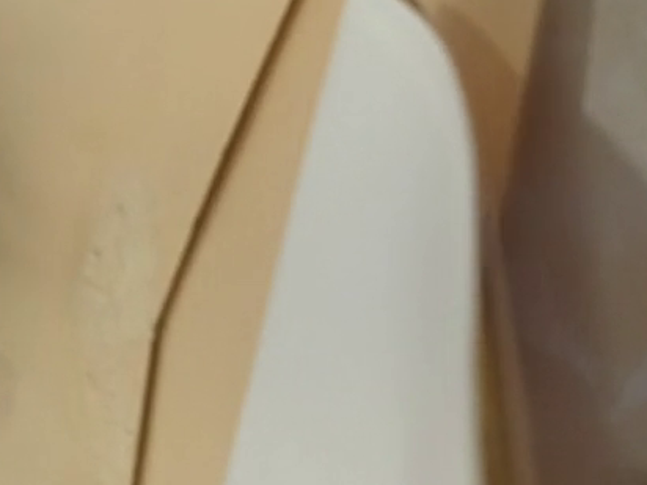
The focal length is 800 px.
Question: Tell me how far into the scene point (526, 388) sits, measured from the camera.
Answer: 11.1 centimeters or so.

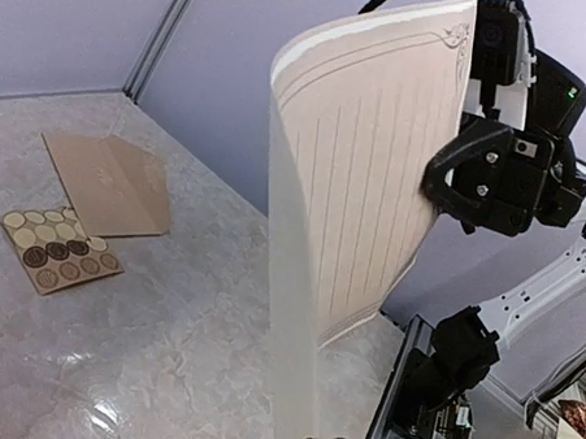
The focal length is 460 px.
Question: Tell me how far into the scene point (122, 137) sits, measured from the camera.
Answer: 72.0 centimeters or so.

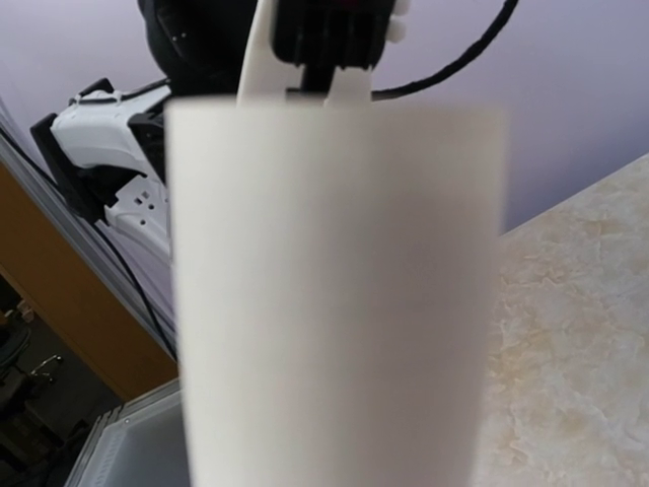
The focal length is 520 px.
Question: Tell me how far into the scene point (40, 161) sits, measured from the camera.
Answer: 67.6 centimeters or so.

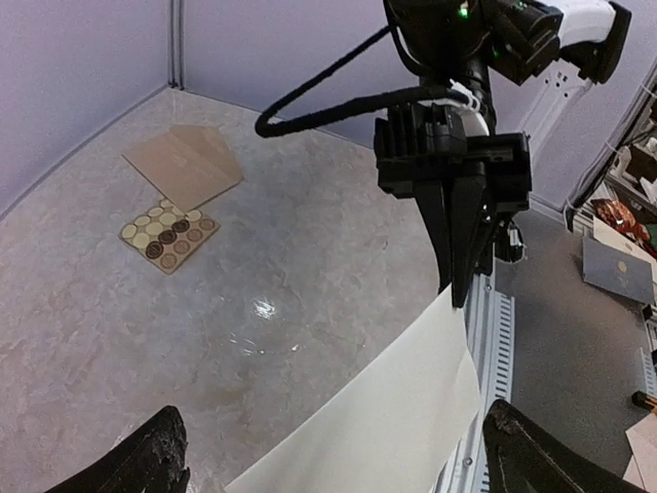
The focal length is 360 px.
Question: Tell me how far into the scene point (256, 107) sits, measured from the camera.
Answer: 83.5 centimeters or so.

